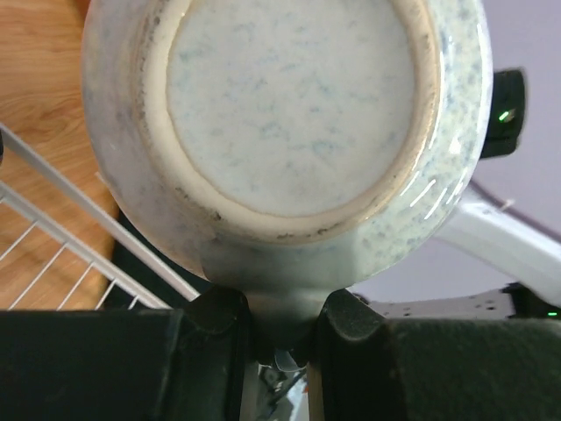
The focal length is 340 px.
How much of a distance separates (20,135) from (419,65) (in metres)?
0.359

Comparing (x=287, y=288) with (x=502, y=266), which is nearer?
(x=287, y=288)

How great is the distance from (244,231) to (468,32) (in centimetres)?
5.9

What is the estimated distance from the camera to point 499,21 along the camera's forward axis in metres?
0.527

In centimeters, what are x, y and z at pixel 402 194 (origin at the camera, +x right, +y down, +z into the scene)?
(2.2, -0.4, 6.6)

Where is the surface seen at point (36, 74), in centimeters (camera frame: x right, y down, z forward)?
(-24.1, -13.5, 32.6)

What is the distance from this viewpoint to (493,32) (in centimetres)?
53.3

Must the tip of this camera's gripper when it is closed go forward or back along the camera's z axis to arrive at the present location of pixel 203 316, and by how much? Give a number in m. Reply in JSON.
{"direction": "back", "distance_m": 0.073}

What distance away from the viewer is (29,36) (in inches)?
12.92

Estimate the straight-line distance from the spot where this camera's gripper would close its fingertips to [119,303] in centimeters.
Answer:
25.1

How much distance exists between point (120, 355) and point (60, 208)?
0.348m

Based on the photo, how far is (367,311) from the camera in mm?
82

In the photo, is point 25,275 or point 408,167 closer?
point 408,167

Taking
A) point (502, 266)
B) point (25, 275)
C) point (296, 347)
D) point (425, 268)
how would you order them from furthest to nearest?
point (425, 268) > point (502, 266) > point (25, 275) > point (296, 347)

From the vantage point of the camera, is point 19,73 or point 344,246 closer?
point 344,246

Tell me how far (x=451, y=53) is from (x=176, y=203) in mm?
60

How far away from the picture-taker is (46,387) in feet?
0.098

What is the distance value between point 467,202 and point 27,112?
424 mm

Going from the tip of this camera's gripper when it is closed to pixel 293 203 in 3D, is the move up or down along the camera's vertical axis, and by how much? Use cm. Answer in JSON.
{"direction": "up", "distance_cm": 2.0}

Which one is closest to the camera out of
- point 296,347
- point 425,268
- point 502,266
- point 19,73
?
point 296,347

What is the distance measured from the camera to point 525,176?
612 millimetres

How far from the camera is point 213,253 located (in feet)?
0.232

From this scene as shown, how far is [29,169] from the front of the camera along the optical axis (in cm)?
30.3

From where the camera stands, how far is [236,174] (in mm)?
62

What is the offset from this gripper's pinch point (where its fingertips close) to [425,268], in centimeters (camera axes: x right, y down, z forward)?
(31.4, 10.5, 61.5)

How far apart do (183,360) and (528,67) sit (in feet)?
2.255

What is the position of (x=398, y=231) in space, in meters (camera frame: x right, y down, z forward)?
(0.023, 0.004, 0.070)
